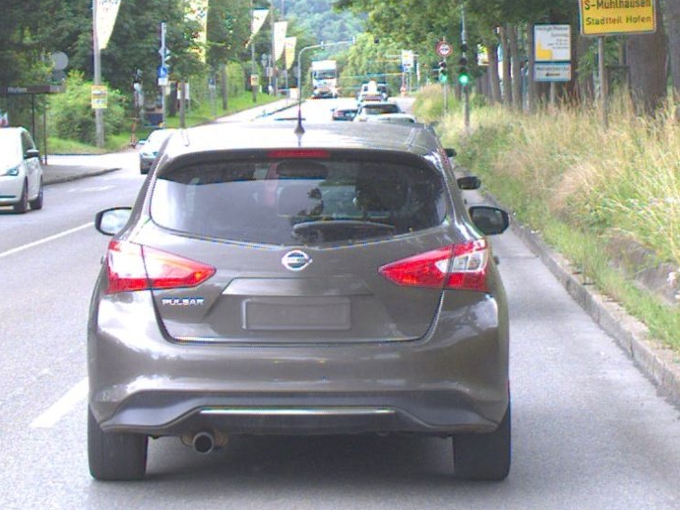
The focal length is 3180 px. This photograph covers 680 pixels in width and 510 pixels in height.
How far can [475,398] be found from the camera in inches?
495

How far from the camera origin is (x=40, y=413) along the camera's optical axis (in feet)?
54.4

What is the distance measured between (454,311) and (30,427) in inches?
153

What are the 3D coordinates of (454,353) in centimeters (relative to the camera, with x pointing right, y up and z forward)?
(45, -39, 1253)

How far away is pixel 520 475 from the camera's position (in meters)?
13.0

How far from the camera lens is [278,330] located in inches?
495

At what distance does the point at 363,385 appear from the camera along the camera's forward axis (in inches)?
489

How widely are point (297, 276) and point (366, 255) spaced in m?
0.29

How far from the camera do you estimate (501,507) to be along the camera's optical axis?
42.3 feet

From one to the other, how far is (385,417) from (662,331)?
336 inches

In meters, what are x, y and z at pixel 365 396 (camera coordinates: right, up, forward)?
(0.10, -0.55, 12.41)

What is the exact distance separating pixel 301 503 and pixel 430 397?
2.68ft

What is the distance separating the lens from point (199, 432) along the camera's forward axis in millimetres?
12413

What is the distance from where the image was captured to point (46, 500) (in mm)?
13044

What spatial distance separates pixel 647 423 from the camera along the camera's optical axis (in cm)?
1619

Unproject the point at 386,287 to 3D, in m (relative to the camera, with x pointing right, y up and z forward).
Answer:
(0.18, -0.13, 12.52)
